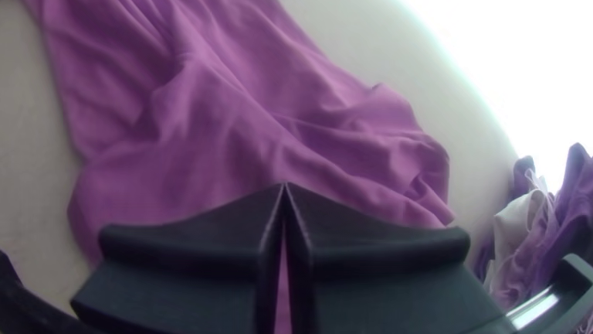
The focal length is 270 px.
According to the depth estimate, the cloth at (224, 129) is 144 millimeters from the camera.
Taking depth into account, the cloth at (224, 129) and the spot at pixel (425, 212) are 139 millimeters apart.
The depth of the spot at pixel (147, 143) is 128 millimeters.
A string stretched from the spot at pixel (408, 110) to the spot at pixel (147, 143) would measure 185 millimeters.
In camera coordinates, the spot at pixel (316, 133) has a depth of 164 millimeters.
